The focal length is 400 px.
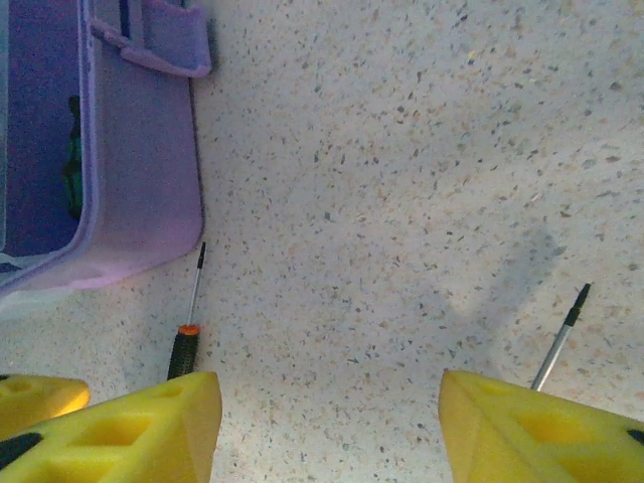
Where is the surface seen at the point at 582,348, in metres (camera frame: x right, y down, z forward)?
(0.085, 0.034, 0.128)

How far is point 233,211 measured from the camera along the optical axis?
0.751 ft

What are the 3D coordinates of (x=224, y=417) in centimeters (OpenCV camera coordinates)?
(-5.5, 9.5, 21.8)

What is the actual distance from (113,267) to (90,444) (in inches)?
7.36

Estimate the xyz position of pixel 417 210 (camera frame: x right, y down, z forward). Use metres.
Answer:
(0.039, -0.015, 0.166)

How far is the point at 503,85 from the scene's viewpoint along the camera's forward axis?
0.494ft

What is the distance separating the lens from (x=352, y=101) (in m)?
0.189

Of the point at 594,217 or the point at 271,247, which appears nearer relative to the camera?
the point at 594,217

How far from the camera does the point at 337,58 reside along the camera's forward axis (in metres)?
0.197

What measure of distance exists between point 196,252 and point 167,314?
48 mm

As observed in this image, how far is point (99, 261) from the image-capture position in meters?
0.208

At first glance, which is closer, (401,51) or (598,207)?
(598,207)

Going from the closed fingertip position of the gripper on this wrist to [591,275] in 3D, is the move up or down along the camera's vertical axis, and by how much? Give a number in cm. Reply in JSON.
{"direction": "up", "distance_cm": 2.5}

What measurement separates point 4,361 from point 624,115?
538 mm

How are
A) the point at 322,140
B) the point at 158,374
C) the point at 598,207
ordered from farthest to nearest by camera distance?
the point at 158,374 > the point at 322,140 > the point at 598,207

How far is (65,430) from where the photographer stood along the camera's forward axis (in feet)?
0.212

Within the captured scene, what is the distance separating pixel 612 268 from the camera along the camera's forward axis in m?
0.126

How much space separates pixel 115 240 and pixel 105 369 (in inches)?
5.88

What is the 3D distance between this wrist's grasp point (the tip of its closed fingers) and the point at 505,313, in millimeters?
82

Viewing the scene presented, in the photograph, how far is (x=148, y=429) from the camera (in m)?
0.065

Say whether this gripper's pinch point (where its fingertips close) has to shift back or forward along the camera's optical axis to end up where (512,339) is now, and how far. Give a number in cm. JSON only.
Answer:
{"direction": "forward", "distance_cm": 4.7}

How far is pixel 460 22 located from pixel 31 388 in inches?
10.14

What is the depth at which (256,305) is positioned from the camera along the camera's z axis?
0.697 ft

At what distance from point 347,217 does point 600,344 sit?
108mm

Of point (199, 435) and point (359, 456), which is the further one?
point (359, 456)

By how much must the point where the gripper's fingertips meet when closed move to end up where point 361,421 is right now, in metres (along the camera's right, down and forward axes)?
(0.015, 0.042, 0.078)

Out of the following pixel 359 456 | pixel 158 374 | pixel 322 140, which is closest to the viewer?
pixel 359 456
